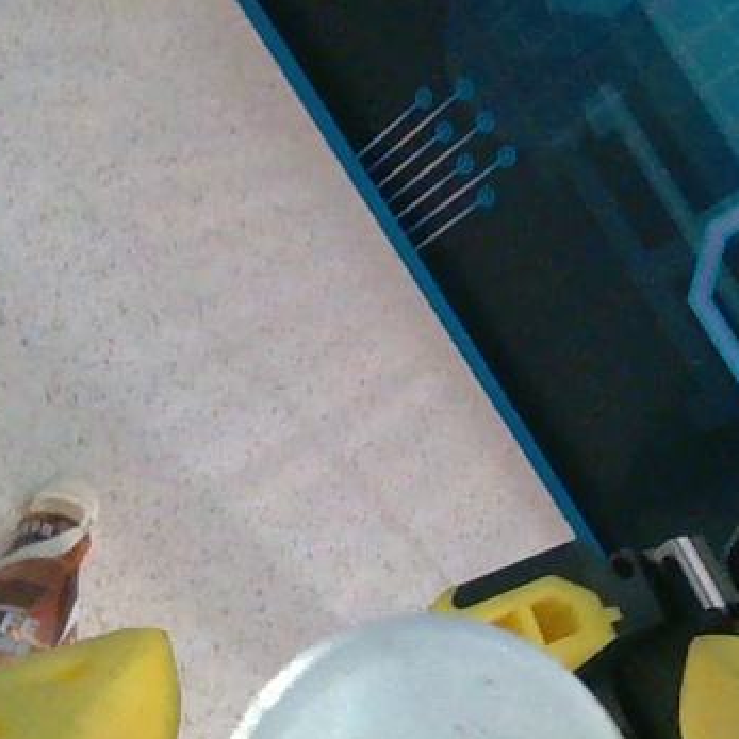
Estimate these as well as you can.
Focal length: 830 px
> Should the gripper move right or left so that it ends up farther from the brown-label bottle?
Right
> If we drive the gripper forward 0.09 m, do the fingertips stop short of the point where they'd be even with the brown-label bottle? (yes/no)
Yes
